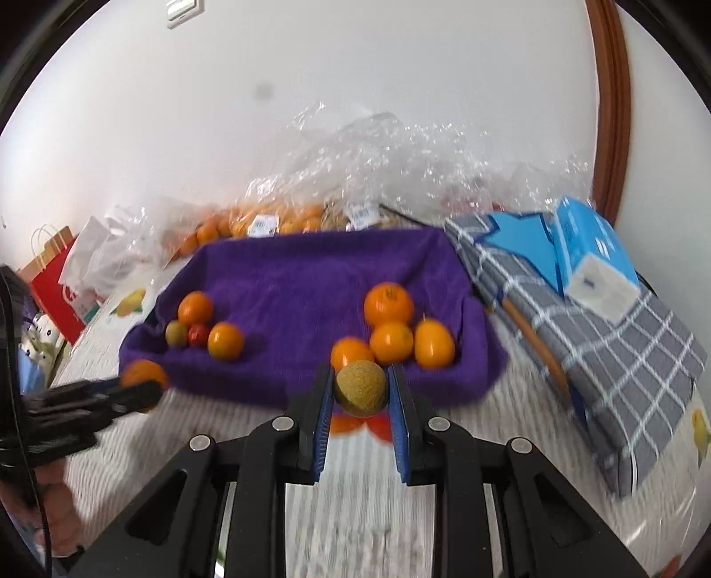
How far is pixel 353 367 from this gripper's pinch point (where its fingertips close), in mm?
21

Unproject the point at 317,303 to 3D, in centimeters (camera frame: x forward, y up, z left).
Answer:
(27.5, -0.1, 4.4)

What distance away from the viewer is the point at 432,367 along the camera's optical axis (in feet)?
0.620

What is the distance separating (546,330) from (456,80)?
40.8 cm

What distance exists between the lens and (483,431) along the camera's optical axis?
0.536ft

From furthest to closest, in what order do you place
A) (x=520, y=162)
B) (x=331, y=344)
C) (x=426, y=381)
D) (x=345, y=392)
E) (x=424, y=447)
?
1. (x=520, y=162)
2. (x=331, y=344)
3. (x=426, y=381)
4. (x=345, y=392)
5. (x=424, y=447)

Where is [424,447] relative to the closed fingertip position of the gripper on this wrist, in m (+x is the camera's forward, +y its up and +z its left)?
(-0.059, -0.006, -0.017)

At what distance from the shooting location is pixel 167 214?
1.094ft

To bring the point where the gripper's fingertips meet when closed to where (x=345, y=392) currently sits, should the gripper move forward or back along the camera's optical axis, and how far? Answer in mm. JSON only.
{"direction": "back", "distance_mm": 25}

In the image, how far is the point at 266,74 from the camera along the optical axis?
1.055ft

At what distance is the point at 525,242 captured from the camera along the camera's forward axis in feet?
0.888

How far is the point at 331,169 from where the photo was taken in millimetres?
395

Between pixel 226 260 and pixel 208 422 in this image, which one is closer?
pixel 208 422

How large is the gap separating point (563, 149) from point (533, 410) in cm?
48.7

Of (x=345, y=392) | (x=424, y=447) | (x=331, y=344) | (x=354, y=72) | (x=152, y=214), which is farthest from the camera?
(x=354, y=72)

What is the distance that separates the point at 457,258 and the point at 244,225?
33.4cm

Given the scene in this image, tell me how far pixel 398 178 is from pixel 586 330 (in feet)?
1.068

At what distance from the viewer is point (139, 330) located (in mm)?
217

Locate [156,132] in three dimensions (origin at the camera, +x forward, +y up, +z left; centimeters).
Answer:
(36.5, 35.2, 42.5)

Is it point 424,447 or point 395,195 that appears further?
point 395,195

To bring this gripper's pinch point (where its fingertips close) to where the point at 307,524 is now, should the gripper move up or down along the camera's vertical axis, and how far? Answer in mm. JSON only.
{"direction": "down", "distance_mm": 101}

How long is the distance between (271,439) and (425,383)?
0.119m

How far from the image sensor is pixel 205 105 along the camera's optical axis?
0.346m

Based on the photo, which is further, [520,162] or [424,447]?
[520,162]

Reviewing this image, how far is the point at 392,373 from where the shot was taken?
109 mm

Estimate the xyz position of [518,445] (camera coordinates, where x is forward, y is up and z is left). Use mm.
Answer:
(62, -42, -46)

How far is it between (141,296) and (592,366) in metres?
0.545
